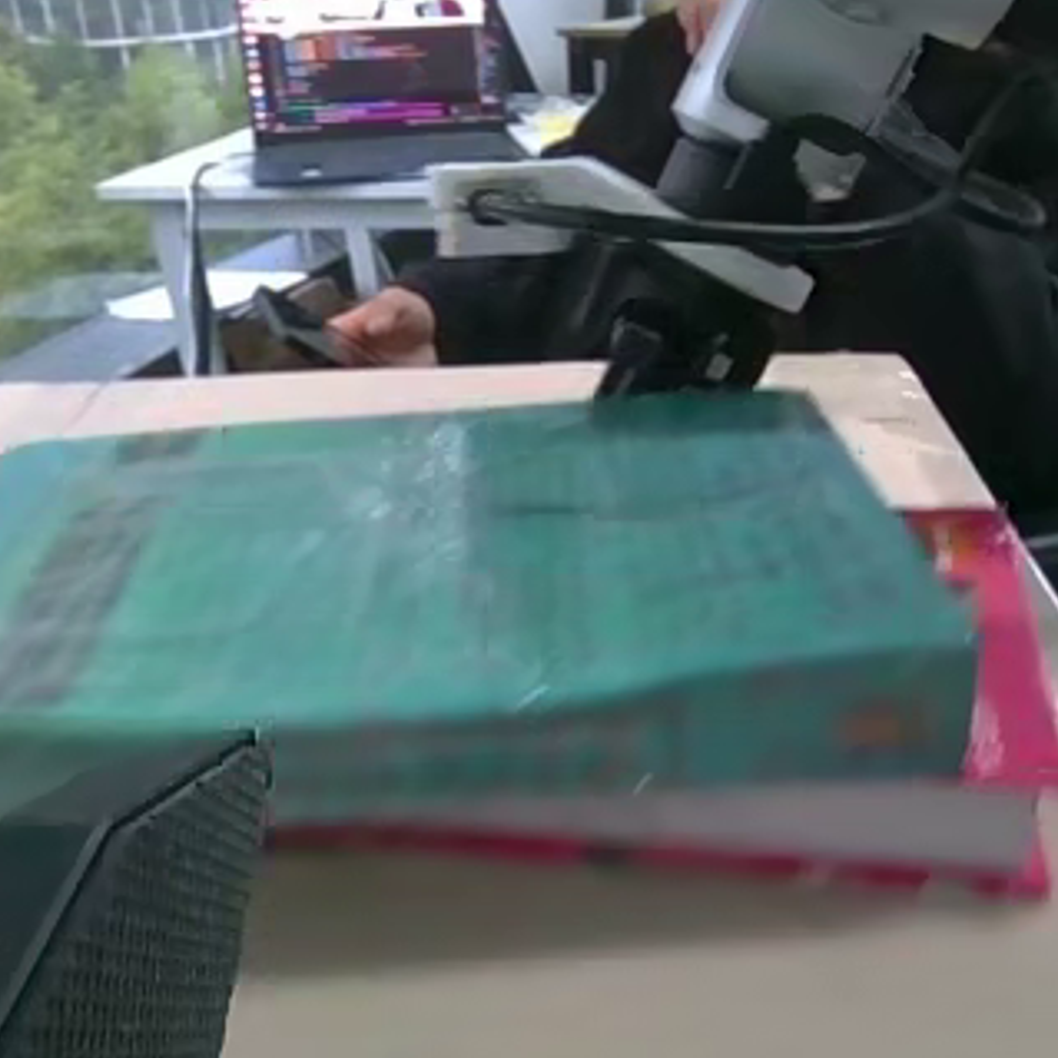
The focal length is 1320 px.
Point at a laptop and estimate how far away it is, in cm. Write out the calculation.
Pixel: (379, 41)
Edges: (246, 71), (507, 45)
Apparent size = √((507 - 246)² + (71 - 45)²) = 262 px
Actual size ≈ 25.3 cm
Depth = focal length · actual size / apparent size = 1320 · 25.3 / 262 = 127.5 cm
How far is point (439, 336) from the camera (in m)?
0.95
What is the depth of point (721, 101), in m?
0.38
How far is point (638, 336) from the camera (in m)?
0.40
